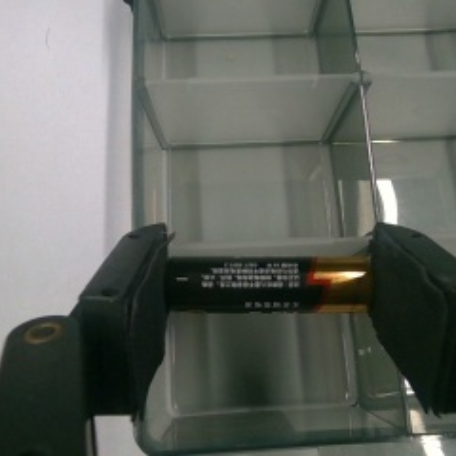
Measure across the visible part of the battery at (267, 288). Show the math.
Actual span ≈ 1.1 cm
Endpoints: (267, 259), (268, 312)
Span in the image = √((268 − 267)² + (312 − 259)²) = 53 px
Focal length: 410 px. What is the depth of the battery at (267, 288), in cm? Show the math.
Distance = focal length × actual span ÷ span in the image = 410 × 1.1 ÷ 53 = 8.5 cm
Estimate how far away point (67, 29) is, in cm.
17.1
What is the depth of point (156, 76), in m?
0.16
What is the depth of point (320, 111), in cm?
13.5
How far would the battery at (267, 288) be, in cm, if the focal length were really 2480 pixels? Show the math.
Distance = focal length × actual span ÷ span in the image = 2480 × 1.1 ÷ 53 = 51.5 cm
